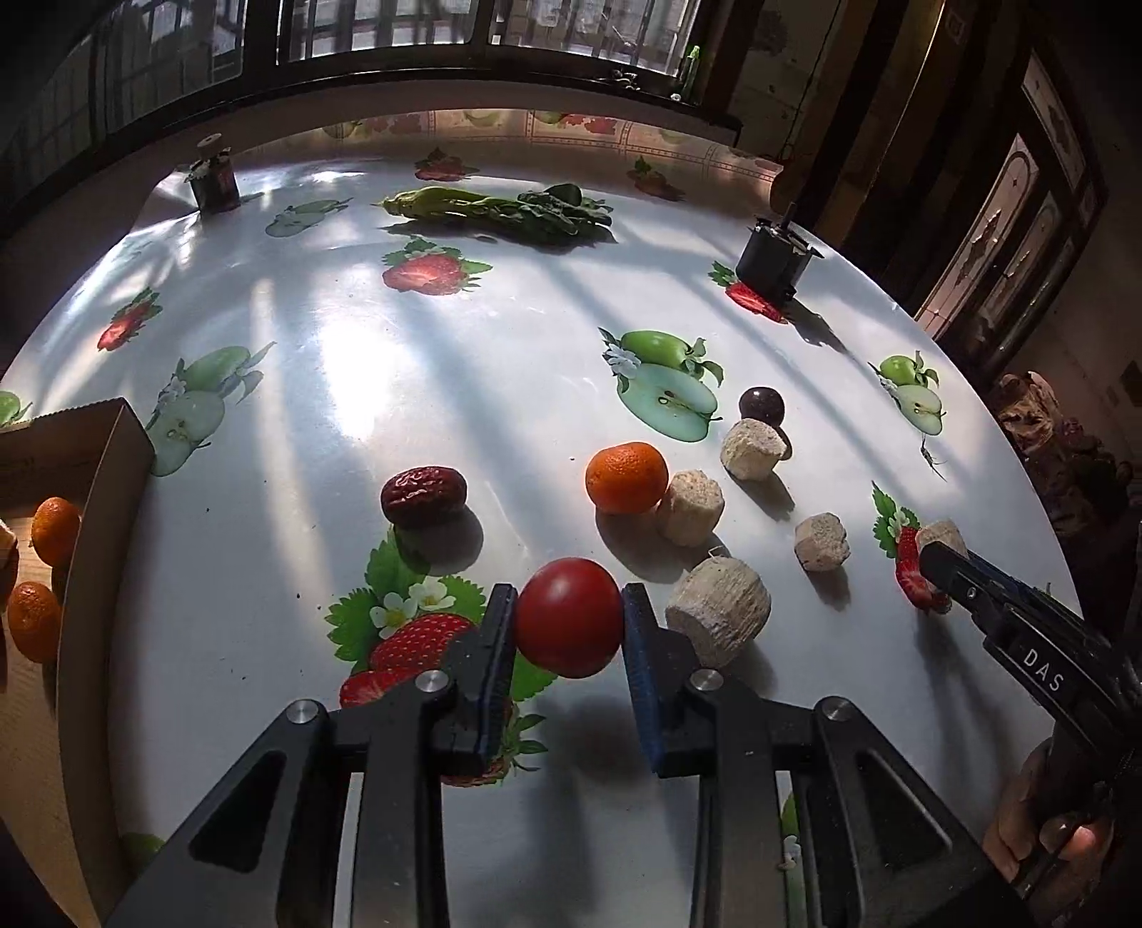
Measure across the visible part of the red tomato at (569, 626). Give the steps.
Actual span ≈ 3.2 cm
Opposite edges: (569, 557), (569, 678)
Span in the image = 678 − 557 = 121 px
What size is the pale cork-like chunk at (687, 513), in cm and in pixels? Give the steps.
Actual span ≈ 3.1 cm
Opposite edges: (673, 544), (706, 475)
Span in the image = √((706 − 673)² + (544 − 475)²) = 76 px
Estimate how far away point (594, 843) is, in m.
0.105
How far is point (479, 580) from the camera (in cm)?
15.2
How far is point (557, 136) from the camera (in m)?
0.425
